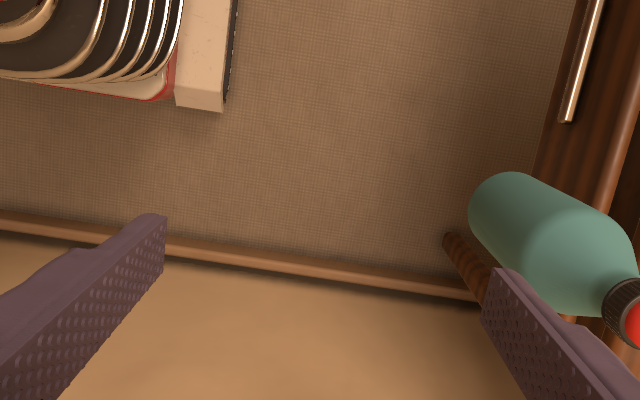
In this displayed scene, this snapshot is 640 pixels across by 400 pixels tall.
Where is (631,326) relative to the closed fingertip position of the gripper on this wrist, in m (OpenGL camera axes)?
(0.152, -0.035, -0.050)

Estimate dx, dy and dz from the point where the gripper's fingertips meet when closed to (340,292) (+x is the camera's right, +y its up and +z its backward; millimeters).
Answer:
(48, -201, -1069)

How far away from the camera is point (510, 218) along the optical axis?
0.376 metres

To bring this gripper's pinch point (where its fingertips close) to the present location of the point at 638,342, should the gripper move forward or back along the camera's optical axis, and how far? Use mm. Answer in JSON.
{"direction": "forward", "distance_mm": 48}

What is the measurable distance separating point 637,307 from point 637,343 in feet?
0.058

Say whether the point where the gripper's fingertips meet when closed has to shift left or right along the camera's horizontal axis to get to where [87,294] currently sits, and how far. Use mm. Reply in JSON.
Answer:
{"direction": "left", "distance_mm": 64}

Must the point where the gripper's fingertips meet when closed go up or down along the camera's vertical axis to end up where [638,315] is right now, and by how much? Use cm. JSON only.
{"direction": "down", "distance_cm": 2.9}

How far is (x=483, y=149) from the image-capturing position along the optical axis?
127.9cm

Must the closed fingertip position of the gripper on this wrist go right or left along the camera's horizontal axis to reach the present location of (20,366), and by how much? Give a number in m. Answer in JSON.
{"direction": "left", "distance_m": 0.064}

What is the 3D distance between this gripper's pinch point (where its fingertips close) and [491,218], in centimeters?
24.1

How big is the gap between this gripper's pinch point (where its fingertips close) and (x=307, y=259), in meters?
1.120

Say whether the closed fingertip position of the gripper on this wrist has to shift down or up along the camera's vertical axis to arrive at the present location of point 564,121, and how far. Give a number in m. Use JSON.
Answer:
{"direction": "up", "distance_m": 0.118}

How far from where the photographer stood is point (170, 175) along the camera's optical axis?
130.5 cm

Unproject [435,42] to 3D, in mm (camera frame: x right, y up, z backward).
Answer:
(273, 372, -1219)

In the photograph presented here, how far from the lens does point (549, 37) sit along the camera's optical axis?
1213 mm

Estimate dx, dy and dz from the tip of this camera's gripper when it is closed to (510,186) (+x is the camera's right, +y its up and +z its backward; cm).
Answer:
(15.2, 3.9, -21.2)

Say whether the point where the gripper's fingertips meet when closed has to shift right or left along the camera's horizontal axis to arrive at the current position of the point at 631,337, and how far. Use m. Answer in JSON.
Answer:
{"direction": "right", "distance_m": 0.153}

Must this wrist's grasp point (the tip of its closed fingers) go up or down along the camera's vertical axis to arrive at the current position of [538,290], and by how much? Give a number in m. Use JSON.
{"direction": "down", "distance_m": 0.031}
